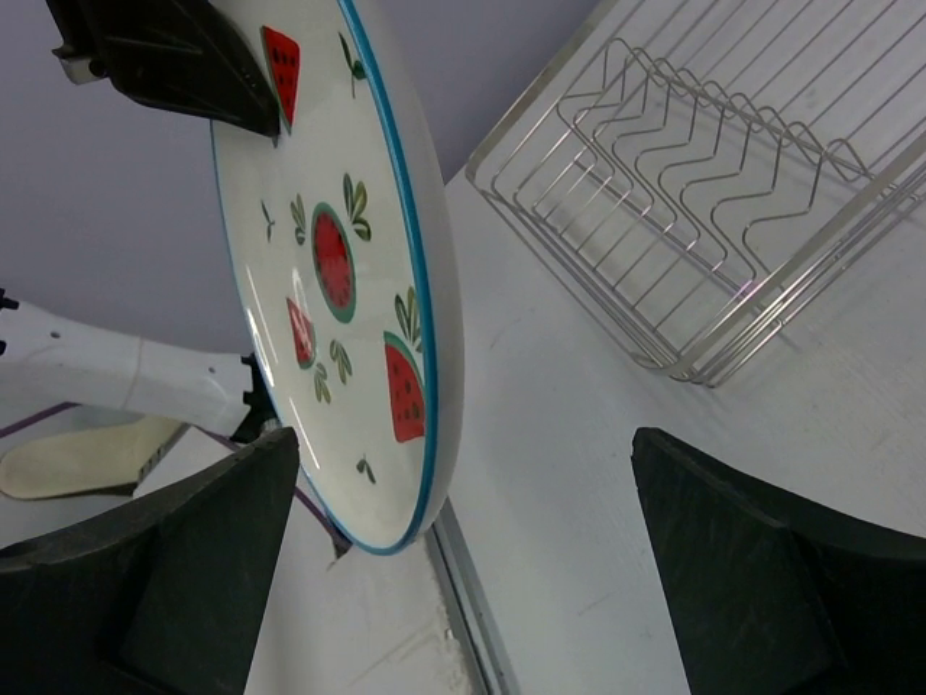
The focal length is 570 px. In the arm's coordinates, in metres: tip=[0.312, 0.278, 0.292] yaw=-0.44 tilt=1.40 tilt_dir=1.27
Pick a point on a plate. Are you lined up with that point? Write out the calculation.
Plate: at (336, 206)
Going straight down, the gripper lands at: (462, 440)
Offset right in the image ≈ -0.030 m
Offset up in the image ≈ 0.079 m
Image right, in the arm's axes = (cos(yaw), sin(yaw)) = (cos(-0.44), sin(-0.44)) = (0.905, -0.426)
Image up, in the arm's axes = (-sin(yaw), cos(yaw)) = (0.426, 0.905)
Move = offset right × image right + offset up × image up = -0.030 × (0.905, -0.426) + 0.079 × (0.426, 0.905) = (0.007, 0.084) m
Target = tip + move = (0.312, 0.278) + (0.007, 0.084) = (0.319, 0.362) m
Distance to move = √(0.007² + 0.084²) = 0.084 m
Lined up (within 0.02 m)? 0.084 ≥ 0.02, so no
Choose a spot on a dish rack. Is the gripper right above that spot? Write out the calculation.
Dish rack: at (728, 155)
Going straight down, the gripper lands at: (462, 440)
Offset right in the image ≈ 0.050 m
Offset up in the image ≈ 0.323 m
Image right, in the arm's axes = (cos(yaw), sin(yaw)) = (cos(-0.44), sin(-0.44)) = (0.905, -0.426)
Image up, in the arm's axes = (-sin(yaw), cos(yaw)) = (0.426, 0.905)
Move = offset right × image right + offset up × image up = 0.050 × (0.905, -0.426) + 0.323 × (0.426, 0.905) = (0.183, 0.271) m
Target = tip + move = (0.312, 0.278) + (0.183, 0.271) = (0.495, 0.549) m
Distance to move = √(0.183² + 0.271²) = 0.327 m
Lined up (within 0.02 m)? 0.327 ≥ 0.02, so no
